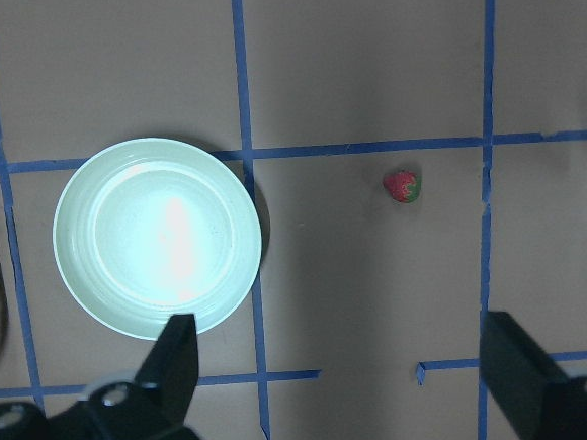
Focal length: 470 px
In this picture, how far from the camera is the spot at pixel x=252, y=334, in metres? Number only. 0.498
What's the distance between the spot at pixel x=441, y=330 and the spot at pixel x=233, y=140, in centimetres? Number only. 29.3
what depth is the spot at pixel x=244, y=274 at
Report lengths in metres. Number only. 0.468
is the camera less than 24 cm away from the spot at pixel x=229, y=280 no
